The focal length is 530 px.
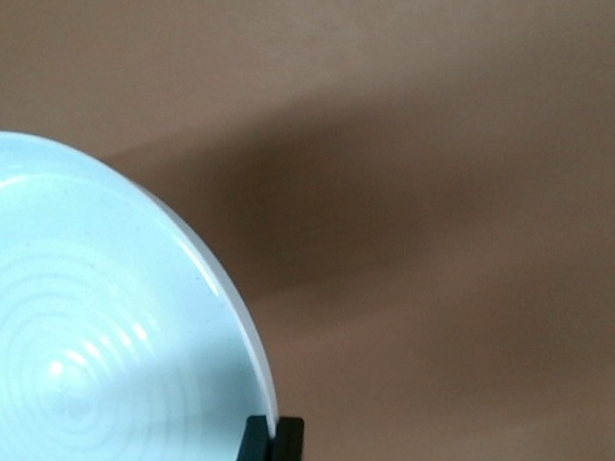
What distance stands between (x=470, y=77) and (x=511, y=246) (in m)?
0.154

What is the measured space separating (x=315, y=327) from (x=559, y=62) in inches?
12.55

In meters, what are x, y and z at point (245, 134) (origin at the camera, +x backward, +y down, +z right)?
(-0.478, -0.085, -0.055)

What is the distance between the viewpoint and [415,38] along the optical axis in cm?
43.3

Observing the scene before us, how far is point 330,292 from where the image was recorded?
20.28 inches

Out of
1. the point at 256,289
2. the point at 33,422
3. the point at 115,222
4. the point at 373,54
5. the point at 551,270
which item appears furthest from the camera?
the point at 256,289

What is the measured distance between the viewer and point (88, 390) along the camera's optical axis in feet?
0.615

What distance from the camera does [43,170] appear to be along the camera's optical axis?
0.175m

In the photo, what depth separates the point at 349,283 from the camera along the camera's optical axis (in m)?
0.509

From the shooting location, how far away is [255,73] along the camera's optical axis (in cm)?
46.0

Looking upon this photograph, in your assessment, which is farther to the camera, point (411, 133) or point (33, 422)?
point (411, 133)

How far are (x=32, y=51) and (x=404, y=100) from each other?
0.334 metres

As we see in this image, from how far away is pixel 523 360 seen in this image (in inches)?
19.96

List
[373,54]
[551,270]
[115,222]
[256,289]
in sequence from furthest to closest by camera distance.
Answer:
[256,289] > [551,270] > [373,54] > [115,222]

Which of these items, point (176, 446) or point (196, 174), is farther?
point (196, 174)

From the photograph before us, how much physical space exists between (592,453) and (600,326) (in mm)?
149

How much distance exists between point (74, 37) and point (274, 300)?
29.9cm

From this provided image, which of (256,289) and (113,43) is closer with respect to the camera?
(113,43)

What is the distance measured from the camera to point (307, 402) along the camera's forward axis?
561 mm

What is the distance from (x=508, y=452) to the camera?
1.781 ft

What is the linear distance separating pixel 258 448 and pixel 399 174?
1.189 ft

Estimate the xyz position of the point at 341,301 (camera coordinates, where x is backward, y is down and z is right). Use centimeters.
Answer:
(-51.7, 7.0, 3.4)

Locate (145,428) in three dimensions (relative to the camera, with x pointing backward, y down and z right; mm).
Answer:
(-183, 70, -57)
